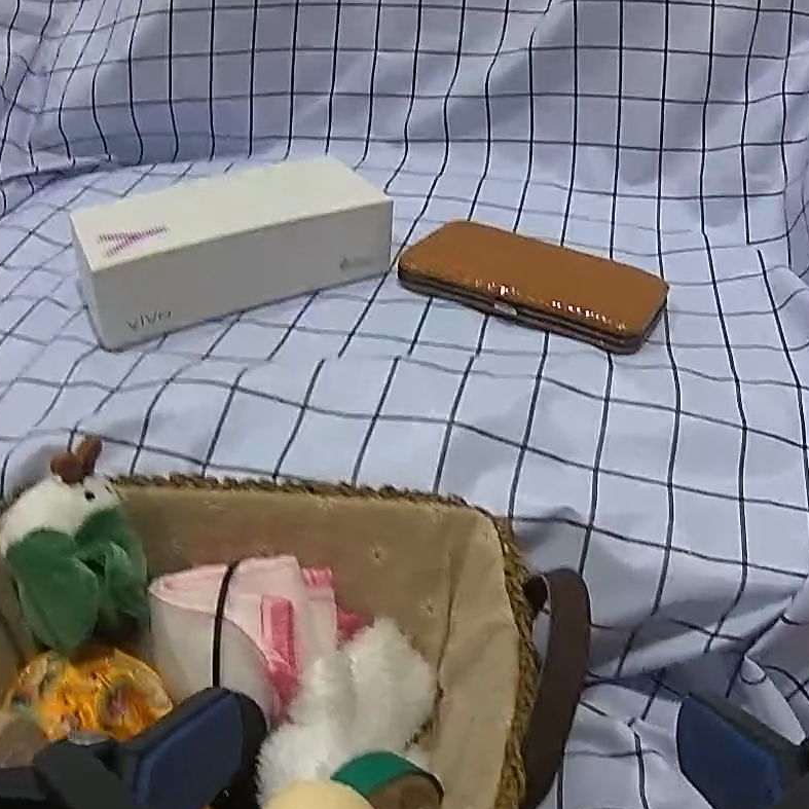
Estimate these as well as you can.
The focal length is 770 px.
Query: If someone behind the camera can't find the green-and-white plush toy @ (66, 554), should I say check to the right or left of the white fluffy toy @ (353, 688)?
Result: left
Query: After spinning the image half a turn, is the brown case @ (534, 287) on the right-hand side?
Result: no
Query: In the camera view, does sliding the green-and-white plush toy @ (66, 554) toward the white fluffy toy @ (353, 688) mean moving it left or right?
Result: right
